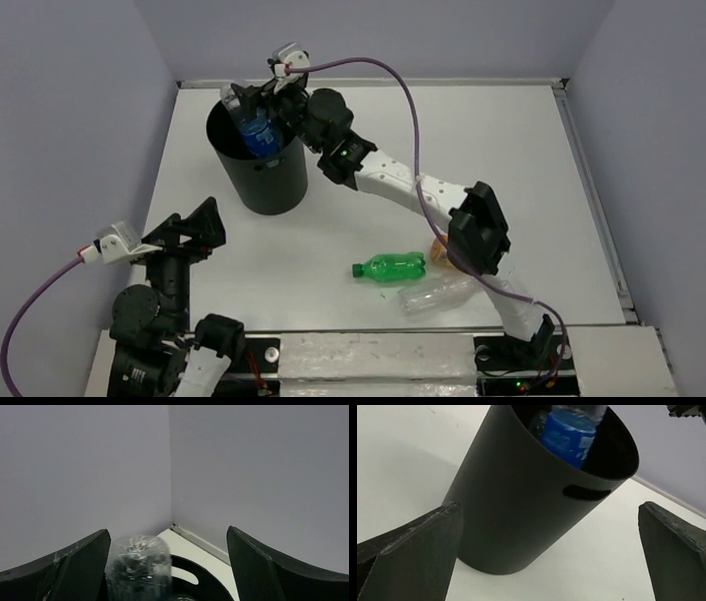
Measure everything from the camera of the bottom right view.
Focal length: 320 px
Is the bin at (508,509) left or right of the gripper, and by how much?
(A) 57 mm right
(B) 57 mm left

B

Would moving the gripper 90 mm in its pointing direction leave it still before the bin at (508,509)?
(A) No
(B) Yes

B

